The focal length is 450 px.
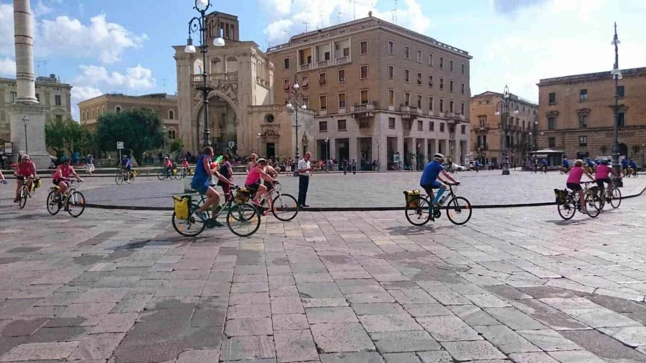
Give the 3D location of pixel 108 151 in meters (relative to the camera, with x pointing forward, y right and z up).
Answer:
(56.84, -27.11, 3.78)

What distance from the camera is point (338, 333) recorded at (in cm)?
388

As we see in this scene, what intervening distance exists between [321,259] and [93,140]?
60.4 m

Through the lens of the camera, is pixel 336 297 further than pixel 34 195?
No

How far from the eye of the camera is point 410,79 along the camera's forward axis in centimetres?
5291

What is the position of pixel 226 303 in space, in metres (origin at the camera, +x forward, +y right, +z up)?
(4.69, -1.01, -1.27)

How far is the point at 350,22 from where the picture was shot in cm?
5291

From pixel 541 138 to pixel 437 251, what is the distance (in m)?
67.4

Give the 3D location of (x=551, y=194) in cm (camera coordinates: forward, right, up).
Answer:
(1727, 874, -49)

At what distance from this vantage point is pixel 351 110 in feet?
167

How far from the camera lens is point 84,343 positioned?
3.68 meters

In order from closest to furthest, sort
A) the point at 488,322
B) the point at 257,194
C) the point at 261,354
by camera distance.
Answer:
the point at 261,354 → the point at 488,322 → the point at 257,194

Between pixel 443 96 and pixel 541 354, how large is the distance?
5742 centimetres

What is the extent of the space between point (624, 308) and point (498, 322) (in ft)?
4.65

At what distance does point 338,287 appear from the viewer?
17.2 feet

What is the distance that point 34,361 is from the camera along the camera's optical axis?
11.0 ft

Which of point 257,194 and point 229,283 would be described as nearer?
point 229,283

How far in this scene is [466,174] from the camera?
39.8m

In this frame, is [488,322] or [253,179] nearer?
[488,322]

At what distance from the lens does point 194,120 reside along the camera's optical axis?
52812mm

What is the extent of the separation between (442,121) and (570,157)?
2139cm

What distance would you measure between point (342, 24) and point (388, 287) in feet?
172

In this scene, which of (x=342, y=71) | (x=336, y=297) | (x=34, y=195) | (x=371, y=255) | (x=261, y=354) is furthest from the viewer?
(x=342, y=71)
